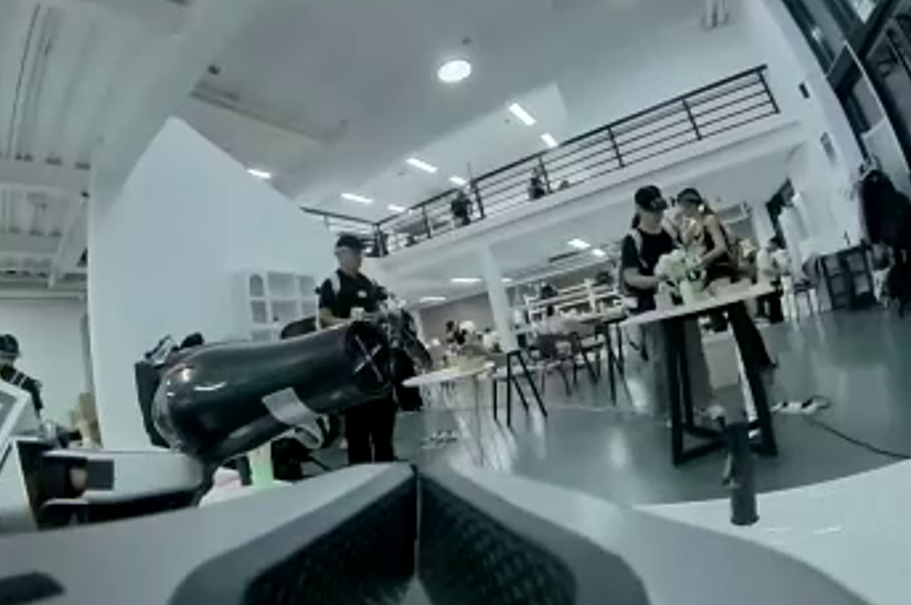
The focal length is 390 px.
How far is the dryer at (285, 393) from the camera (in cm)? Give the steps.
True span ≈ 5.7 cm
Endpoints: (266, 341), (299, 428)
Span in the image = √((299 - 266)² + (428 - 341)²) = 93 px
Distance = focal length × true span / span in the image = 390 × 5.7 / 93 = 23.9 cm
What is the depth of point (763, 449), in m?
1.334
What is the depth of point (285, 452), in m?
1.953
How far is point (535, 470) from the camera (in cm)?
209.0
